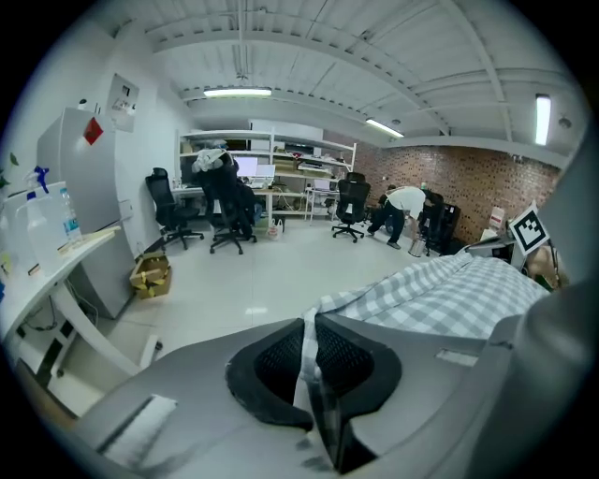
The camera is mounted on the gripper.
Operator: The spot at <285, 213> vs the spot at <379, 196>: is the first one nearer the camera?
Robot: Yes
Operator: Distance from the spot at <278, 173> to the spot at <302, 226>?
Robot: The vector from the spot at <302, 226> to the spot at <278, 173> has a length of 1.20 metres.
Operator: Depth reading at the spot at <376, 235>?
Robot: From the lens, the spot at <376, 235> is about 2.84 metres away.
